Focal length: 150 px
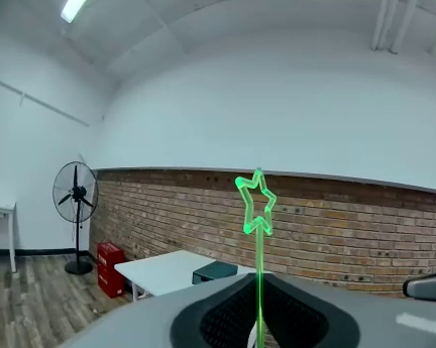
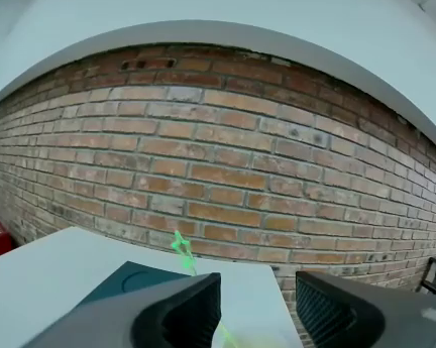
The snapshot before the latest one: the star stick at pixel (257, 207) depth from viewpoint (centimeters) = 101.7
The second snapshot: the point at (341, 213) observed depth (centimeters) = 40.4
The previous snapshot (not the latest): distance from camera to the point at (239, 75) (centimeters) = 128.0
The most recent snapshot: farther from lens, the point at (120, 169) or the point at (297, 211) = point at (120, 169)
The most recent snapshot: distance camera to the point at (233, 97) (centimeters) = 46.3
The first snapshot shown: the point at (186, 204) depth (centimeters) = 131.7
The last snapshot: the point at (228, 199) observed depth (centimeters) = 45.2
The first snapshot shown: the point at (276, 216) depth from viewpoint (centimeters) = 93.4
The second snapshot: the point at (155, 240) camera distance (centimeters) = 47.5
